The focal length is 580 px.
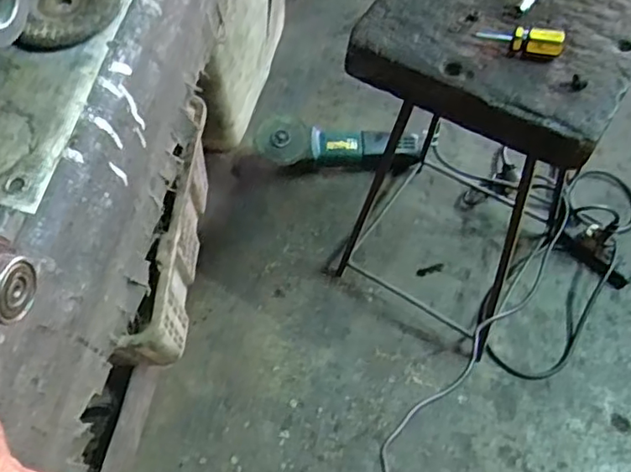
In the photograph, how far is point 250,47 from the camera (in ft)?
3.213

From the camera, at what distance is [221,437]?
848 millimetres

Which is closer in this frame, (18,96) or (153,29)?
(18,96)

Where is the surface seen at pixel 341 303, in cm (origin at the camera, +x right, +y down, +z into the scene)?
(4.1, 11.0, 94.1)

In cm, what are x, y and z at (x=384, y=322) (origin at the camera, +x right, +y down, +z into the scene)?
(11.1, 13.8, 93.2)

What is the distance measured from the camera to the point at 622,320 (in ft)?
3.020

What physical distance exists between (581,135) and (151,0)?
0.374 metres

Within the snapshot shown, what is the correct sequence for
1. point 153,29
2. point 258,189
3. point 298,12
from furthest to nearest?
1. point 298,12
2. point 258,189
3. point 153,29

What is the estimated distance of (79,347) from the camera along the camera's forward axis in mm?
409

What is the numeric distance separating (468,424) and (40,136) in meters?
0.702

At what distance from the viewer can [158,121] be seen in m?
0.497

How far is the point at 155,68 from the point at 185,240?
0.344 m

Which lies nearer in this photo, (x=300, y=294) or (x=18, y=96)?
(x=18, y=96)

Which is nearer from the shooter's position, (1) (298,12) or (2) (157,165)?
(2) (157,165)

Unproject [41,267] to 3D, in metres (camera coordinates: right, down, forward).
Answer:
(-0.172, 0.020, 0.367)

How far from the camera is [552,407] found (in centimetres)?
85.9

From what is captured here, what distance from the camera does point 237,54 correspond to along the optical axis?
934 mm

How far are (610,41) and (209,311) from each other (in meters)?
0.678

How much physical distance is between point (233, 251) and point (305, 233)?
12.9 cm

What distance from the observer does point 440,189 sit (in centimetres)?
104.7

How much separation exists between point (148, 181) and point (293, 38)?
0.844 m

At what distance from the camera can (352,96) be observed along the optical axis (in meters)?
1.152

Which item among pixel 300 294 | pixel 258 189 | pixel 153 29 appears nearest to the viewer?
pixel 153 29
